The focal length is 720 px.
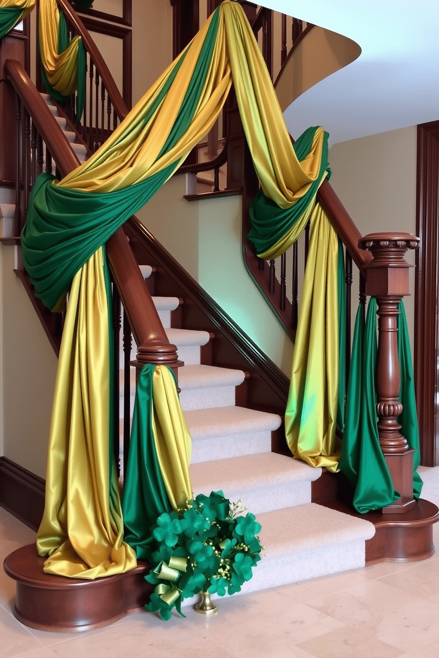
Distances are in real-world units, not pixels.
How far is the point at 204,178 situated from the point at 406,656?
3550 millimetres

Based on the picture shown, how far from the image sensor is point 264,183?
3.62 m

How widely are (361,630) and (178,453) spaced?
2.97 feet

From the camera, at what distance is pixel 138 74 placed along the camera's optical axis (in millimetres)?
7910

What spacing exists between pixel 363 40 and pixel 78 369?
2.23 metres

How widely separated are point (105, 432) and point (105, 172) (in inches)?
41.6

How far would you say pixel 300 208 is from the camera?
364 cm

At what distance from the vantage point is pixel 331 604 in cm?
277

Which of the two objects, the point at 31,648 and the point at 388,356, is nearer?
the point at 31,648

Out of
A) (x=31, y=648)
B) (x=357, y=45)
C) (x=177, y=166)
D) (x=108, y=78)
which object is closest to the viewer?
(x=31, y=648)

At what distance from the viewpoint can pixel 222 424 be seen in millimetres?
3521

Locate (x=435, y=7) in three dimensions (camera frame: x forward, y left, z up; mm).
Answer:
(3287, -988, 1473)

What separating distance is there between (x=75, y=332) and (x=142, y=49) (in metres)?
5.95

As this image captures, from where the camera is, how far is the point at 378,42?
12.0ft

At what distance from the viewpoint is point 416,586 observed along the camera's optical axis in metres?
2.94

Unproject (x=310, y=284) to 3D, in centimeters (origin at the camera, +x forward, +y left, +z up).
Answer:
(358, -46, 22)

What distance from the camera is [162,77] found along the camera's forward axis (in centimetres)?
320

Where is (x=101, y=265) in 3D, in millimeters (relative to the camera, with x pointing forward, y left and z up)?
(2891, 477, 254)

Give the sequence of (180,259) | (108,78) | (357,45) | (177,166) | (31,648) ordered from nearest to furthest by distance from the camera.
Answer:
(31,648), (177,166), (357,45), (180,259), (108,78)

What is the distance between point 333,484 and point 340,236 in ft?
4.07

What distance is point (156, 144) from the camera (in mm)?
3045

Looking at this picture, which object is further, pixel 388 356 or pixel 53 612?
pixel 388 356
